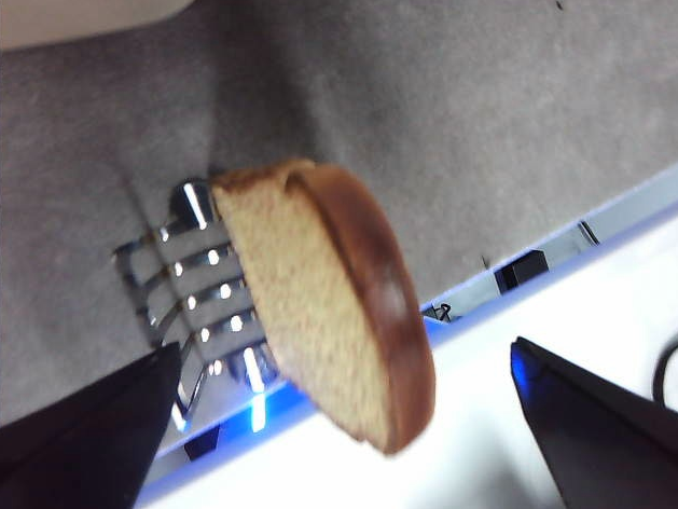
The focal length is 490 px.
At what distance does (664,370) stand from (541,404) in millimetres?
297

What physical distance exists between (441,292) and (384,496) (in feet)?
0.43

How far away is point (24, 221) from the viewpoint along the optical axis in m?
0.24

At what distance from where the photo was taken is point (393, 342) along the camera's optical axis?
0.14 meters

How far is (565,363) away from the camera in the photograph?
11.1cm

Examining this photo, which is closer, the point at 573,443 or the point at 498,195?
the point at 573,443

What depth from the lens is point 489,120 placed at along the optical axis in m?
0.29

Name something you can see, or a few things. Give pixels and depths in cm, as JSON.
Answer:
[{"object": "rack", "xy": [178, 266], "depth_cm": 25.7}]

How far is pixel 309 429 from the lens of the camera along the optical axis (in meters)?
0.28

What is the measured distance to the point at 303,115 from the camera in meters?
0.27

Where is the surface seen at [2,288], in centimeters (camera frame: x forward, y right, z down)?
(23.9, -16.1, 1.6)

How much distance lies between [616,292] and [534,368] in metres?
0.25

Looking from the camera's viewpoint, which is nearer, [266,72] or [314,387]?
[314,387]

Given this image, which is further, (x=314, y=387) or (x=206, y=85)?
(x=206, y=85)

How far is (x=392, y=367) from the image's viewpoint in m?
0.14

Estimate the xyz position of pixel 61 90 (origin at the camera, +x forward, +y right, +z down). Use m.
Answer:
(0.237, -0.132, -0.078)

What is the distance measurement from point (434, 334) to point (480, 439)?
77 millimetres

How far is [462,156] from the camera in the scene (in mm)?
291
